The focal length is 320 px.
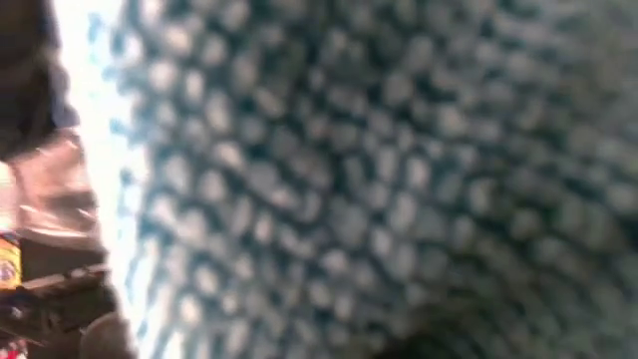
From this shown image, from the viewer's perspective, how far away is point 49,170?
0.537 feet

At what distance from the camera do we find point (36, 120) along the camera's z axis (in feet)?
1.694

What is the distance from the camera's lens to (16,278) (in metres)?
1.382

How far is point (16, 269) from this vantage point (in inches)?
54.69

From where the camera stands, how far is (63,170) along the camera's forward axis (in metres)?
0.165

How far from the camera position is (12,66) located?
1.574 feet

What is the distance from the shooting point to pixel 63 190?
16.5 centimetres
